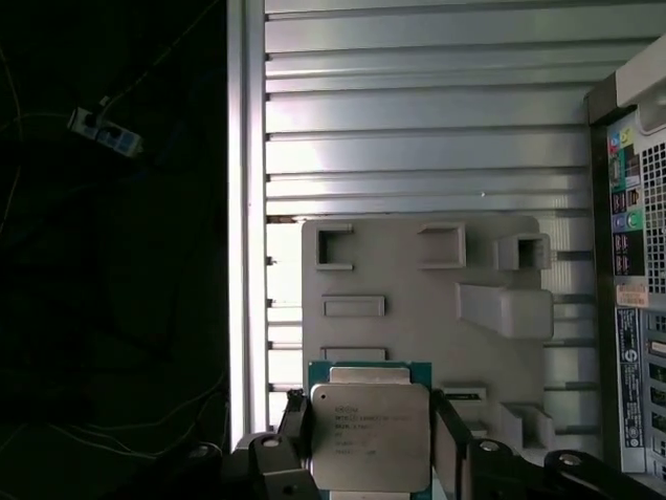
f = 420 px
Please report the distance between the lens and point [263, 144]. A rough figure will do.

About 40cm.

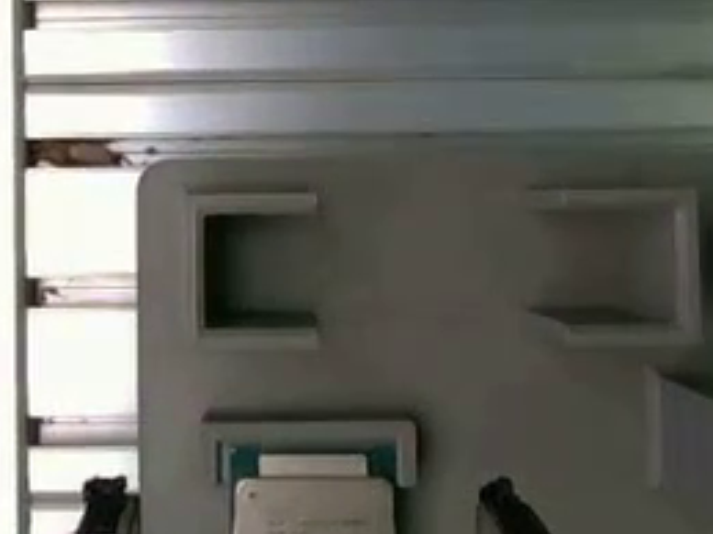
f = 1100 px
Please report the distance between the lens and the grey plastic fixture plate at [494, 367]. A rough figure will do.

About 32cm.

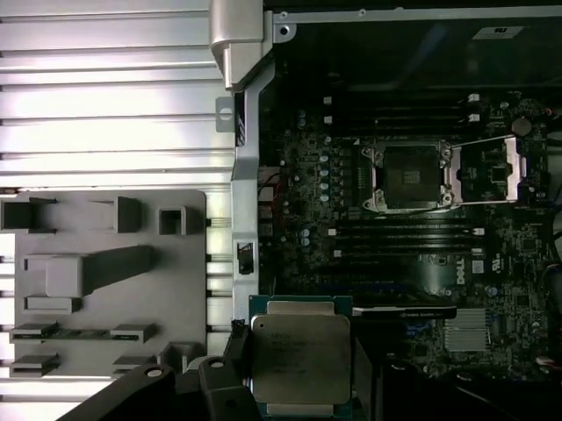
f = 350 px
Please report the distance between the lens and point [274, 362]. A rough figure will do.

About 15cm.

